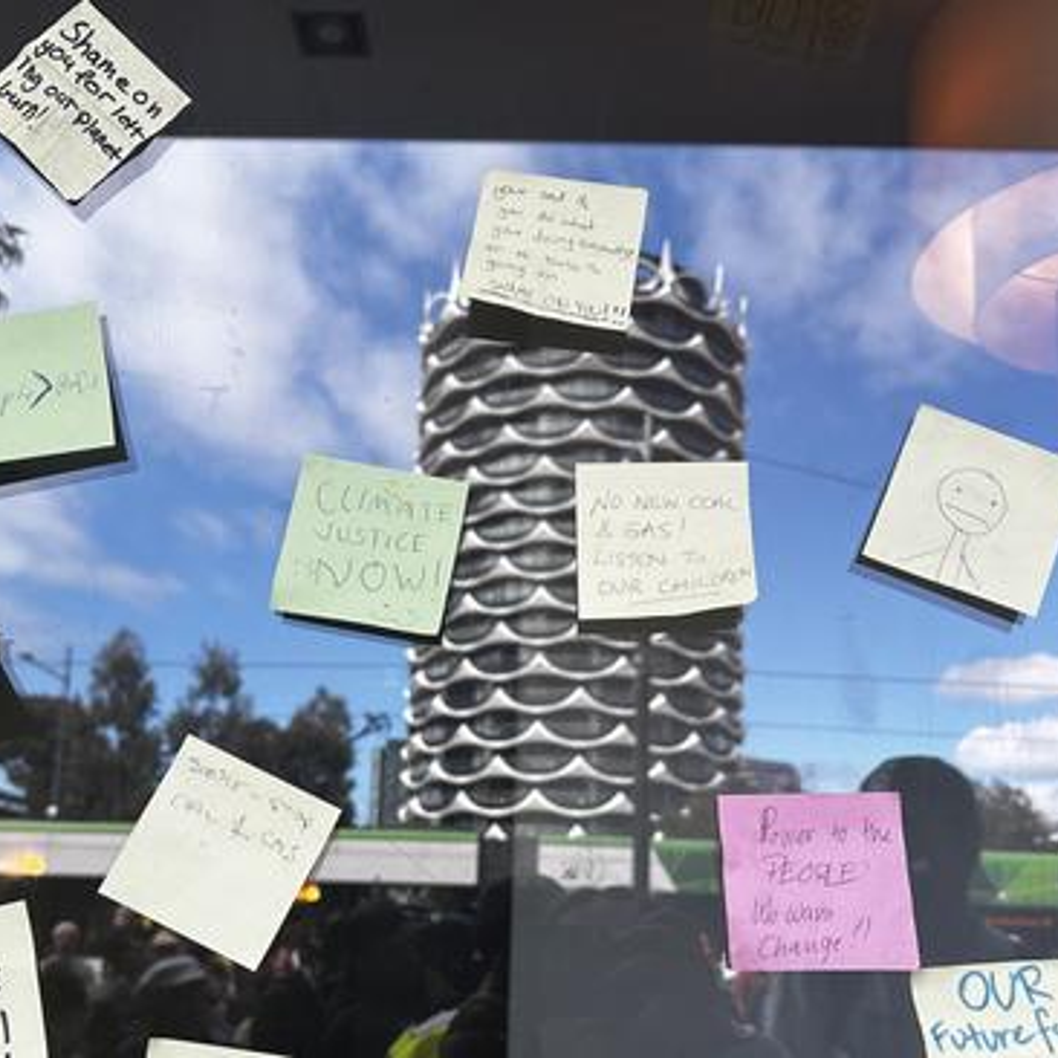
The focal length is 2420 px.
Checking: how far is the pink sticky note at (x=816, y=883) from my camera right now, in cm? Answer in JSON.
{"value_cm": 101.3}
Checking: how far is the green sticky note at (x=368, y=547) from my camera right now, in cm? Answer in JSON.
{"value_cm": 105.6}
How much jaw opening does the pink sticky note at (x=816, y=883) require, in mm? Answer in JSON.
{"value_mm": 81}
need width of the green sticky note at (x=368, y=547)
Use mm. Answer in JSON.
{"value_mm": 79}
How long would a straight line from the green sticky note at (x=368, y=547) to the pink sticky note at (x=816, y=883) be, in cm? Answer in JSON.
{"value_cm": 24.0}
